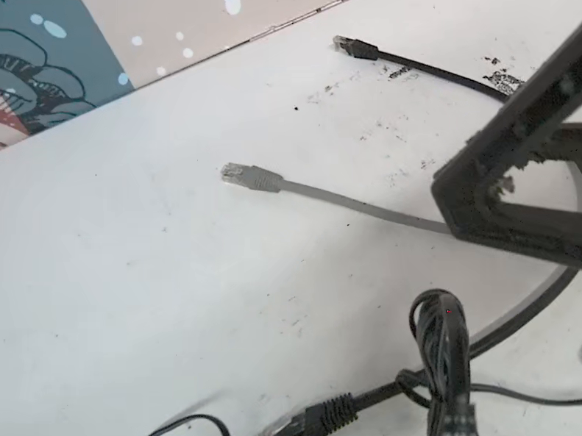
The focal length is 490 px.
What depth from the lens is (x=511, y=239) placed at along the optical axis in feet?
0.33

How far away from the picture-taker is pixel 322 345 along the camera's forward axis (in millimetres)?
270

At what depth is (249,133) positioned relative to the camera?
407mm

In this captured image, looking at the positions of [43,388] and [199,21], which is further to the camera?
[199,21]

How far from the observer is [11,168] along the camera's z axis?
1.477 feet

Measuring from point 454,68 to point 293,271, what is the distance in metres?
0.22

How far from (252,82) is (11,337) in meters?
0.23

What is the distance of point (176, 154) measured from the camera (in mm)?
412

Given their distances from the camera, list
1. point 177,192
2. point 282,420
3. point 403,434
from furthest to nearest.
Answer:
point 177,192, point 282,420, point 403,434

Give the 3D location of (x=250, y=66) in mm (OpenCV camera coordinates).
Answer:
(-30, -127, 473)

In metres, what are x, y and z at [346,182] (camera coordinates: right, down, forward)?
(0.040, -0.023, 0.342)

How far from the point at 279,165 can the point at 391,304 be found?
0.466 ft

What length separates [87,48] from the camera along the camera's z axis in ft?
1.65

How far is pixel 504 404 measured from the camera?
0.22 m

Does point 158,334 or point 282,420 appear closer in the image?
point 282,420

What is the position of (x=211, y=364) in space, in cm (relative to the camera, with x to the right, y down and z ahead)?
(-3.5, 6.9, 28.4)

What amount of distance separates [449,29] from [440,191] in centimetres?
38.2

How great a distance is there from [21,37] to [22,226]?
0.17 m

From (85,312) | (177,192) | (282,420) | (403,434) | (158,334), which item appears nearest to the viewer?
(403,434)

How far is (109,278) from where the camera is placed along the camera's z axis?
0.35 meters

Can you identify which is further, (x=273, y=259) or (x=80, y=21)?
(x=80, y=21)

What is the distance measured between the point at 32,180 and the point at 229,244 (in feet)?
0.57

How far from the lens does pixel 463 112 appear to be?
35.7cm
